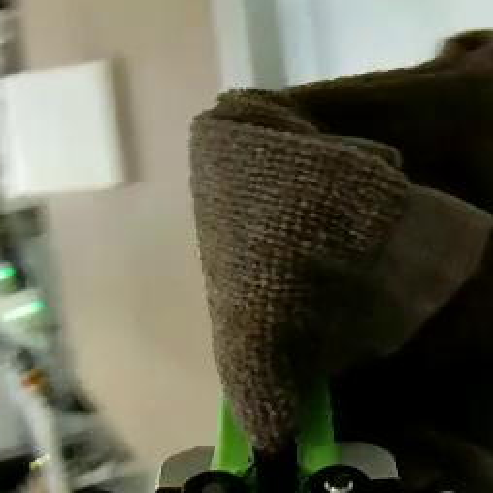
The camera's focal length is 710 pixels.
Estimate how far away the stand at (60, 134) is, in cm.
60.8
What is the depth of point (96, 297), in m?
0.808
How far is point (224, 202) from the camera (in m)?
0.128
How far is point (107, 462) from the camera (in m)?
2.486
